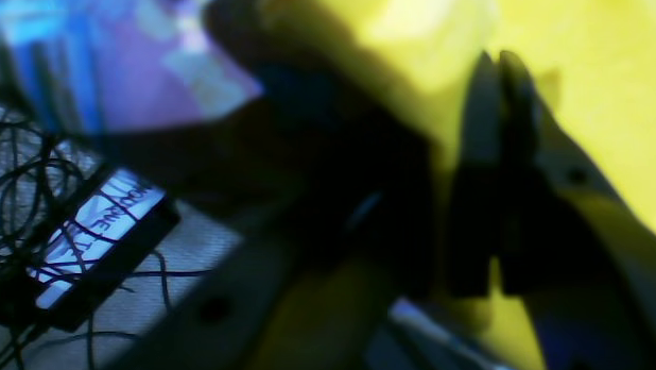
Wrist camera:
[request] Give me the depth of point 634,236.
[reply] Around 68 mm
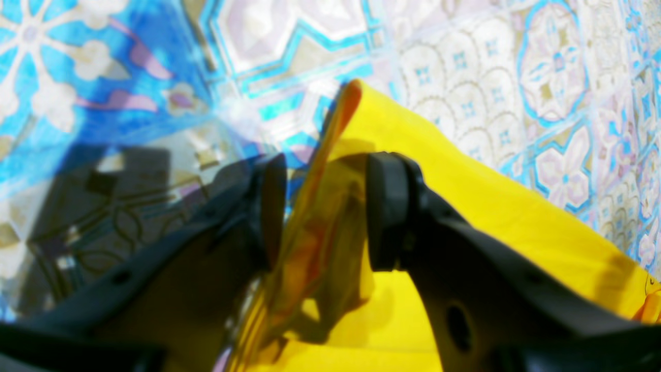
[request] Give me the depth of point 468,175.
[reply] Around 145 mm
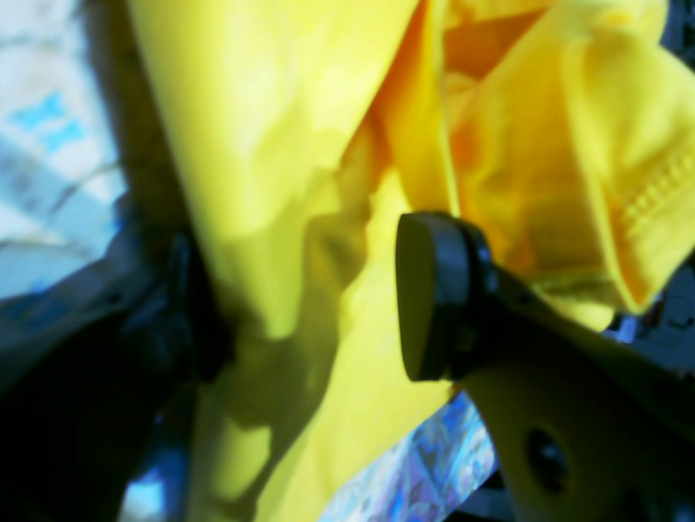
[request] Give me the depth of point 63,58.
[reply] Around 82 mm
